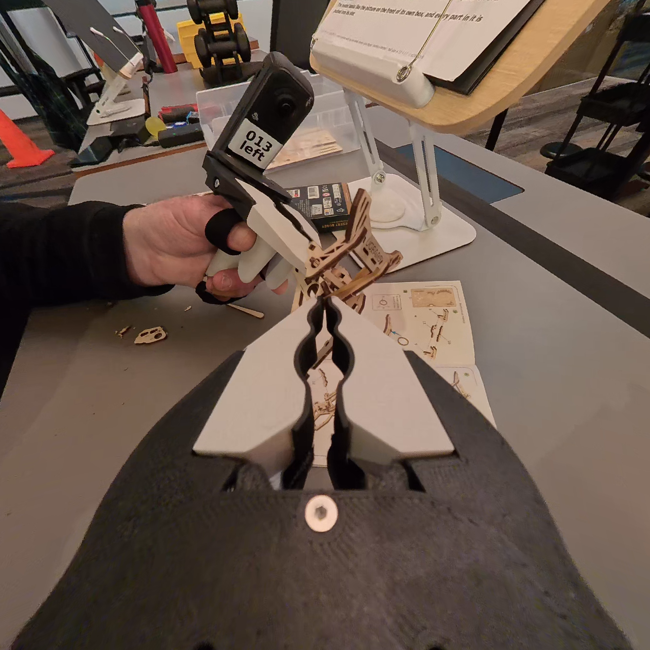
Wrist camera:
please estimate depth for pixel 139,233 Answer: 24.5 cm
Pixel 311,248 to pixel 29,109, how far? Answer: 556.6 cm
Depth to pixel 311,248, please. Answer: 16.3 cm
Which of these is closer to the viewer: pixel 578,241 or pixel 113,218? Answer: pixel 113,218
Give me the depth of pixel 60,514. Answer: 19.8 cm
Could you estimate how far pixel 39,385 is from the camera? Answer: 26.9 cm
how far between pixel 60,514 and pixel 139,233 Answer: 22.6 cm
